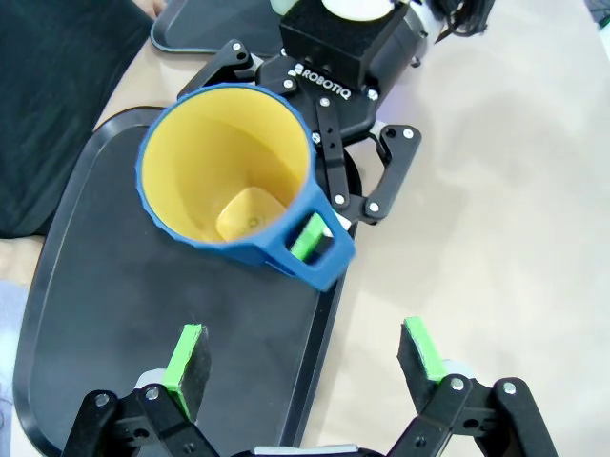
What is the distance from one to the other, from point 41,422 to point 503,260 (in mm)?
429

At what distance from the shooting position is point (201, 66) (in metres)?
0.311

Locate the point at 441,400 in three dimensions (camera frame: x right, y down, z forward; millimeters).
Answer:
(40, 48, 86)

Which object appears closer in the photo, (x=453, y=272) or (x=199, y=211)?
(x=199, y=211)

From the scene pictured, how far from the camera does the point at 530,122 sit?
0.894 ft

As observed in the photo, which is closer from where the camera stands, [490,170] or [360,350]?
[360,350]

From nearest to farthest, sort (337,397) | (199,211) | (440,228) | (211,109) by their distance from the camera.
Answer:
1. (211,109)
2. (199,211)
3. (337,397)
4. (440,228)

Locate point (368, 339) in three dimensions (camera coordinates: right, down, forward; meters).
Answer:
(0.045, 0.073, 0.231)

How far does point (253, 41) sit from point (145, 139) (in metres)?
0.226

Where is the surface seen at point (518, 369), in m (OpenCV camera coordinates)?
(0.165, 0.104, 0.214)

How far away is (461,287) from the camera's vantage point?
0.236 m

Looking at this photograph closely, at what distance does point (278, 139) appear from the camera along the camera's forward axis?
0.550 ft

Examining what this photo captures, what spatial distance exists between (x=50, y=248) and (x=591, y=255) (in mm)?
492

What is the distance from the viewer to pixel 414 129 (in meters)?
0.190

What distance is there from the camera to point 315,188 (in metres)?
0.139

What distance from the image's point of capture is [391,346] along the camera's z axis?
0.228 m

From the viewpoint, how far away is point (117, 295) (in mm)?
246

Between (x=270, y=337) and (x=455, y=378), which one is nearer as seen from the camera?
(x=455, y=378)

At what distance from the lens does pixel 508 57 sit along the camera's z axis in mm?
296

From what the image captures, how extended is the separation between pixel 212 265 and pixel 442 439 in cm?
20.6

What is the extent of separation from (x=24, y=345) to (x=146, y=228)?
6.78 inches

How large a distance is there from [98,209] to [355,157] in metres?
0.228

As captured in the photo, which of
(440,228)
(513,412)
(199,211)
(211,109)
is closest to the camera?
(513,412)
